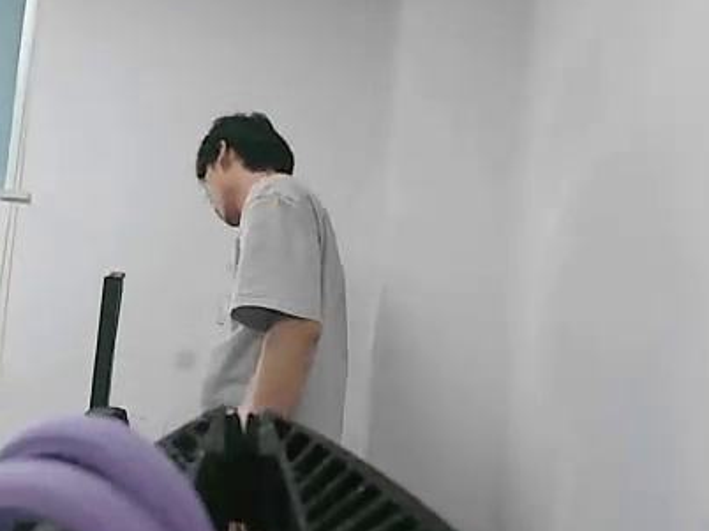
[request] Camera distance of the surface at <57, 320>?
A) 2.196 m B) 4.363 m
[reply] A) 2.196 m
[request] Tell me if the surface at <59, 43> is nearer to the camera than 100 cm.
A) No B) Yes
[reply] A) No
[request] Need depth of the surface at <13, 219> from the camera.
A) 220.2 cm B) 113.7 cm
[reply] A) 220.2 cm
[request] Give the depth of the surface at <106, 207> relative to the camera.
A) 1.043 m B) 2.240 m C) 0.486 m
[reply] B) 2.240 m
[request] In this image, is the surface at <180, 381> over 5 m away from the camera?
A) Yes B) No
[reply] B) No
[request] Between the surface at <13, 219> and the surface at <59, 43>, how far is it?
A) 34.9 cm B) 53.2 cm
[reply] B) 53.2 cm
